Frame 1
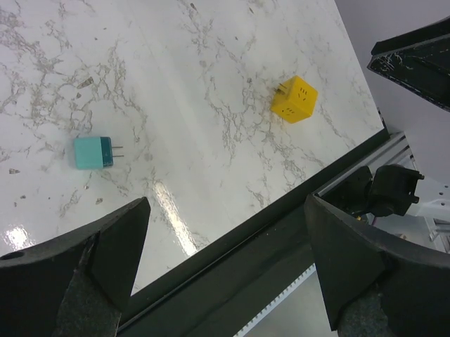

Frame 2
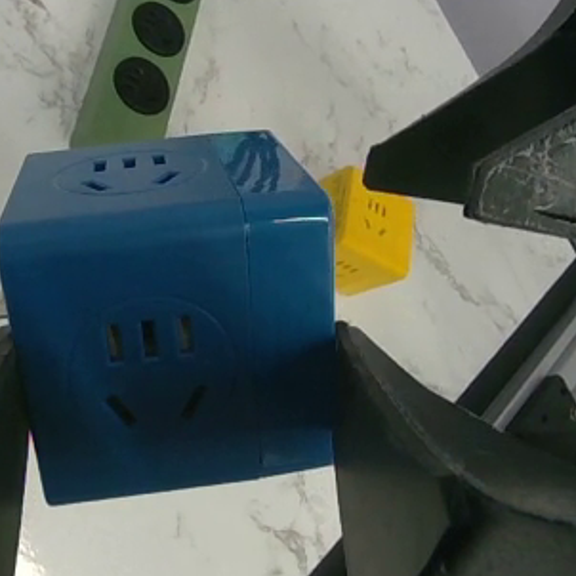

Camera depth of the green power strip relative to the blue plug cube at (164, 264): farther.
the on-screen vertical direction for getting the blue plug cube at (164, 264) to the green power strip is up
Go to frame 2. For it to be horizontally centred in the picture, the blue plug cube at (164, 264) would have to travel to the right.
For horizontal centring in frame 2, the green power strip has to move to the right.
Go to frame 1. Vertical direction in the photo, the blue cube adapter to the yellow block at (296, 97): up.
